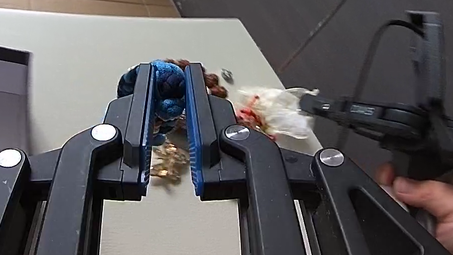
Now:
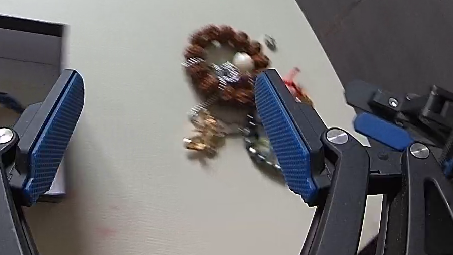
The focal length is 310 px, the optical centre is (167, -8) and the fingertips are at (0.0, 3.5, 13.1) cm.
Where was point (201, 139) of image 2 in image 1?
[164, 166]
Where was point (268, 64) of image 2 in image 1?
[225, 95]
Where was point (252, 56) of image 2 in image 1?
[209, 87]
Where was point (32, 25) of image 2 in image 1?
[0, 52]
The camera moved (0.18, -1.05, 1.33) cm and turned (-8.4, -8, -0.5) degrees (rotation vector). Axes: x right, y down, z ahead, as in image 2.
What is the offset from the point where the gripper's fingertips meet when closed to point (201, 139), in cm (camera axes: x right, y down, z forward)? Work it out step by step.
Match in image 1: (164, 166)
Lens distortion: too large to triangulate
Estimated depth ~ 23.3 cm
Right of the camera ~ 2.8 cm
Down from the camera ~ 12.1 cm
From the fingertips = (right, down, depth) - fingertips = (2.8, 12.1, 23.3) - (0.0, 3.5, 13.1) = (2.8, 8.6, 10.2) cm
Between the fingers? no
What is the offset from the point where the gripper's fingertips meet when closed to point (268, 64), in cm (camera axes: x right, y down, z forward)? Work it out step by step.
Match in image 1: (225, 95)
Lens distortion: too large to triangulate
Estimated depth ~ 29.2 cm
Right of the camera ~ 10.0 cm
Down from the camera ~ 7.2 cm
From the fingertips = (right, down, depth) - fingertips = (10.0, 7.2, 29.2) - (0.0, 3.5, 13.1) = (10.0, 3.7, 16.1) cm
Between the fingers? no
